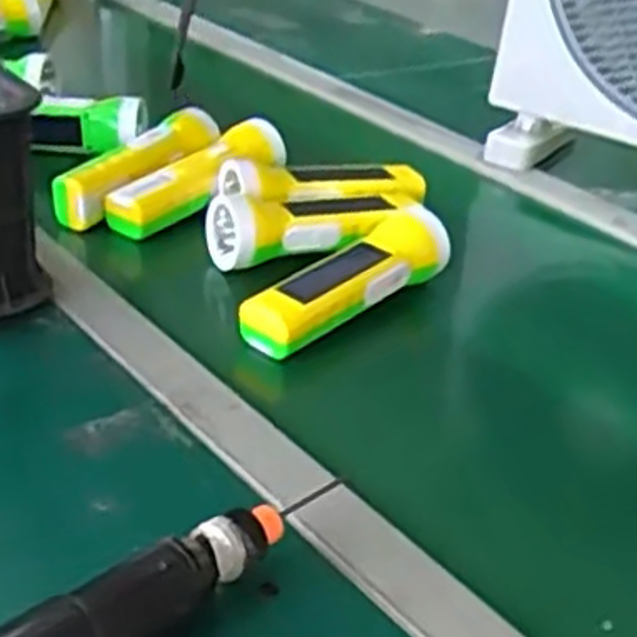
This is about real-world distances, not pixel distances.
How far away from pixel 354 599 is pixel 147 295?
0.405m

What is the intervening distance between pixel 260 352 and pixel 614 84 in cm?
48.7

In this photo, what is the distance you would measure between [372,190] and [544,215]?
0.780 ft

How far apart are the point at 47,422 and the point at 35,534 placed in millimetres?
87

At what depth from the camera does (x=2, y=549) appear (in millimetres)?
471

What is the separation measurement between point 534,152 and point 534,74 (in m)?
0.084

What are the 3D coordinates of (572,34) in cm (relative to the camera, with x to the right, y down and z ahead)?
(23.7, -26.5, 94.7)

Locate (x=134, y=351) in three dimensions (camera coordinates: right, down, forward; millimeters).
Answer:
(-115, 20, 628)

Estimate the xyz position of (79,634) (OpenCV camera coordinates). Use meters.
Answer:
(-0.094, 0.124, 0.392)

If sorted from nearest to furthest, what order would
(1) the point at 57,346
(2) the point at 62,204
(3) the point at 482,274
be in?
(1) the point at 57,346
(2) the point at 62,204
(3) the point at 482,274

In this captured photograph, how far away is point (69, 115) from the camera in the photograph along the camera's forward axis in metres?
0.884

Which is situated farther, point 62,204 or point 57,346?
point 62,204

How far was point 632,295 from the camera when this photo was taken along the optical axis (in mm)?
984

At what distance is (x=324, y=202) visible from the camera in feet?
2.582

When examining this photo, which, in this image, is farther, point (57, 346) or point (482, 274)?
point (482, 274)

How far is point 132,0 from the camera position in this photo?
4.622 ft

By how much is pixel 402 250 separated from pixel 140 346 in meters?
0.200

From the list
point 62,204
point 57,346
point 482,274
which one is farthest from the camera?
point 482,274

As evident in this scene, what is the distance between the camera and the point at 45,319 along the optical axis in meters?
0.646

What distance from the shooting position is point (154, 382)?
59.7 centimetres

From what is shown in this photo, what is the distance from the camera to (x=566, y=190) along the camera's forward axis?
95.2cm

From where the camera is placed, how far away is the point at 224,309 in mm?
775
